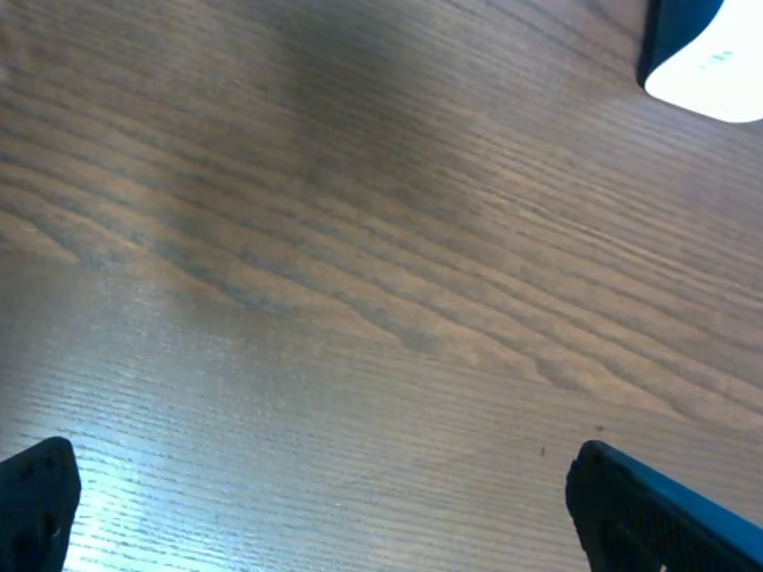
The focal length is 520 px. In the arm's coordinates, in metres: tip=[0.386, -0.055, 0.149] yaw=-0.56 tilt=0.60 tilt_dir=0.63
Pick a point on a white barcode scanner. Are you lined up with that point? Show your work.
White barcode scanner: pixel (735, 50)
Spot straight below the gripper: (237, 386)
Offset right in the image: about 0.250 m
Offset up in the image: about 0.177 m
Image right, in the arm's axes = (cos(yaw), sin(yaw)) = (cos(-0.56), sin(-0.56)) = (0.847, -0.531)
Image up, in the arm's axes = (-sin(yaw), cos(yaw)) = (0.531, 0.847)
Move = offset right * image right + offset up * image up = 0.250 * (0.847, -0.531) + 0.177 * (0.531, 0.847) = (0.306, 0.017) m
Goal = tip + move = (0.386, -0.055) + (0.306, 0.017) = (0.692, -0.038) m
Distance to move = sqrt(0.306^2 + 0.017^2) = 0.306 m
Lined up (within 0.02 m)? 0.306 >= 0.02, so no
